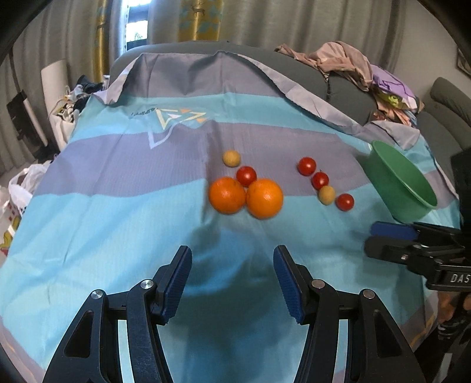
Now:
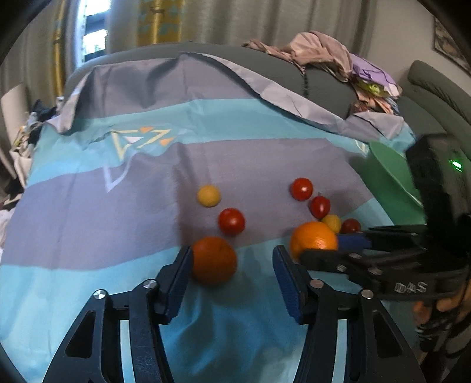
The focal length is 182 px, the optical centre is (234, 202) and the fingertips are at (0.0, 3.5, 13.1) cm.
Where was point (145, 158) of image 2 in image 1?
[184, 127]
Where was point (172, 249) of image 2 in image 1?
[199, 180]
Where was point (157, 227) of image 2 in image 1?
[190, 168]
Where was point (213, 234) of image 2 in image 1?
[231, 178]
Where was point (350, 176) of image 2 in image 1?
[352, 164]
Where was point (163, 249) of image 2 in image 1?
[193, 180]
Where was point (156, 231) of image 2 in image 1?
[189, 171]
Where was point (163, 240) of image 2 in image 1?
[193, 175]
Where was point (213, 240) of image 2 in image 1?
[230, 180]
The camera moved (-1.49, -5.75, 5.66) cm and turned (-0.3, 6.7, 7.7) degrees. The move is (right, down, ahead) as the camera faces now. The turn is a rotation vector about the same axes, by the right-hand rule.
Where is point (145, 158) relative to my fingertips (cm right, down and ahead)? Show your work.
Same point in image 1: (184, 127)
Lens distortion: too large to triangulate
Estimated depth: about 22.3 cm
Right of the camera: about -12.3 cm
Down from the camera: about -6.1 cm
From the fingertips = (right, down, depth) - fingertips = (-12.3, -6.1, 22.3) - (0.0, 3.5, 13.1) = (-12.3, -9.6, 9.2) cm
Between the fingers? no
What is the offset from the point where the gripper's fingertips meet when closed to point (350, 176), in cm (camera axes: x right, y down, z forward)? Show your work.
Same point in image 1: (352, 164)
Lens distortion: too large to triangulate
Estimated depth: about 25.6 cm
Right of the camera: about 19.3 cm
Down from the camera: about -4.4 cm
From the fingertips = (right, down, depth) - fingertips = (19.3, -4.4, 25.6) - (0.0, 3.5, 13.1) = (19.3, -7.9, 12.5) cm
Between the fingers? no
